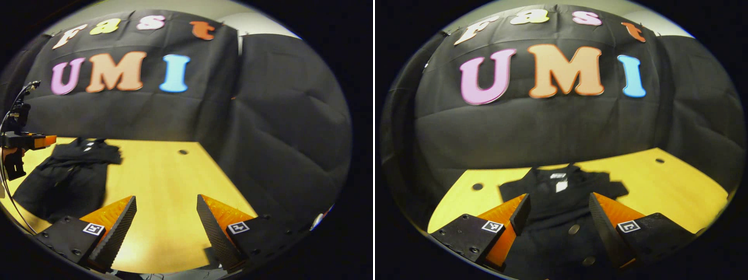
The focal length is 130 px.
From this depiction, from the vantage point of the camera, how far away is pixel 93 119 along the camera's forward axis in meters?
0.636

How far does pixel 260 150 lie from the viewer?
0.777 metres

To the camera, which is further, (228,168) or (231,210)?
(228,168)

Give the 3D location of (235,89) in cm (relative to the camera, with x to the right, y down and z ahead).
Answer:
(42.4, -48.1, 94.4)

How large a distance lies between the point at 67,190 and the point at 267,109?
3.716 feet

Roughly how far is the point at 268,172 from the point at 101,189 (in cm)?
91.6

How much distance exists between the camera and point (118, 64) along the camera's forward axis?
58.6cm

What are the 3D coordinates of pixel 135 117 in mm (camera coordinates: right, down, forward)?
(-309, -164, 739)

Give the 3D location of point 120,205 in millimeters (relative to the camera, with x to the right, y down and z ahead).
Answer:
(-64, 74, 100)

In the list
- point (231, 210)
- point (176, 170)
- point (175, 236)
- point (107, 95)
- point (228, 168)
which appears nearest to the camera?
point (231, 210)

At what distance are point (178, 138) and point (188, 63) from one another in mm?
614

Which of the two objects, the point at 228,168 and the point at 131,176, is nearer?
the point at 131,176

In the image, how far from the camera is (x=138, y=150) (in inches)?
25.22

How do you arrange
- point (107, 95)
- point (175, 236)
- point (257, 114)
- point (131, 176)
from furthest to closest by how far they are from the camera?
1. point (257, 114)
2. point (107, 95)
3. point (131, 176)
4. point (175, 236)

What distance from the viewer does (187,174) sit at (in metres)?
0.517

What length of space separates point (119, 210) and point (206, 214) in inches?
3.34

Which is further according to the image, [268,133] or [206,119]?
[206,119]

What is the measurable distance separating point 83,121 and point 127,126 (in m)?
0.305

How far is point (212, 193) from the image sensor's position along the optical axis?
16.74 inches

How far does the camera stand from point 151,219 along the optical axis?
0.887 feet

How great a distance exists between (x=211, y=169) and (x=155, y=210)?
1.192ft

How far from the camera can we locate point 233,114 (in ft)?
3.238

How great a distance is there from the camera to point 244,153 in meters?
0.894
